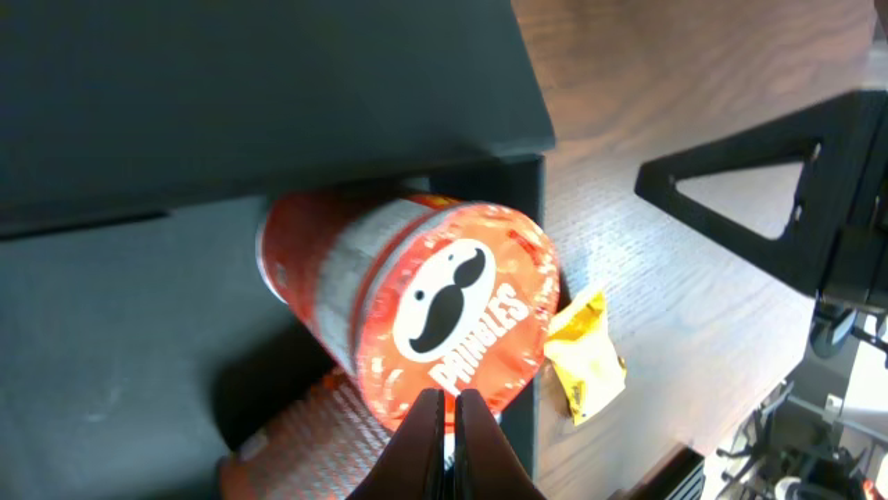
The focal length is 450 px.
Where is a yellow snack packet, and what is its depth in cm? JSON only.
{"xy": [580, 353], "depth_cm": 29.8}
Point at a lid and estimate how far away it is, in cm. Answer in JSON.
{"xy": [461, 303], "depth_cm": 12.0}
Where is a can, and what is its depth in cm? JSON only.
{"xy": [414, 275], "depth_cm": 10.9}
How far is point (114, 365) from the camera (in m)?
0.165
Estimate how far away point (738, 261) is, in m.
0.483
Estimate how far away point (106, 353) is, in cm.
16.3
